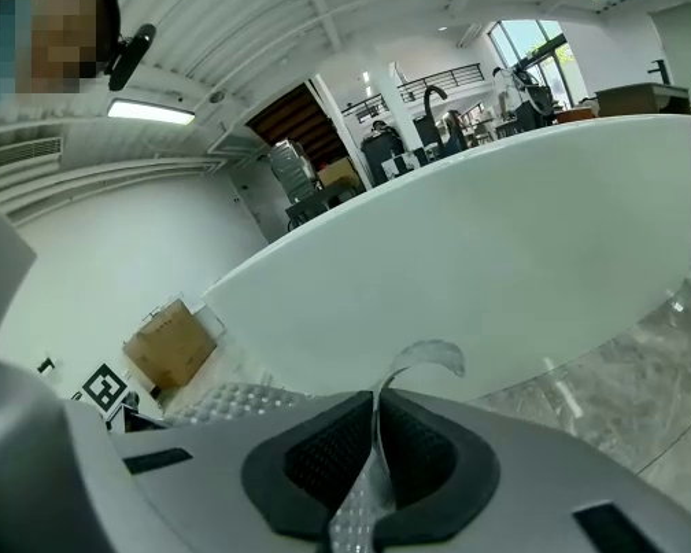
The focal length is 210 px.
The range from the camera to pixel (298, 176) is 328.0 cm.
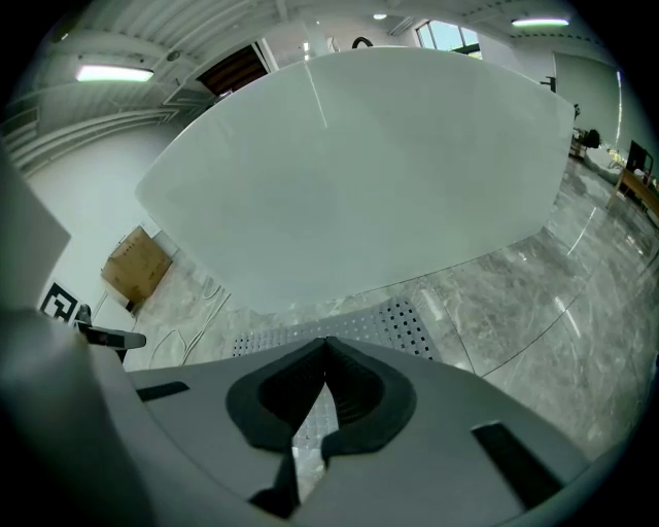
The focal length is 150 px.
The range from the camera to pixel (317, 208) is 28.1 cm.
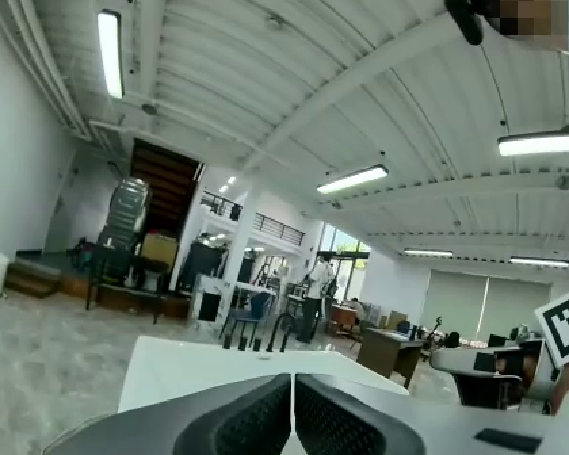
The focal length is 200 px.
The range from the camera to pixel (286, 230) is 465.9 cm.
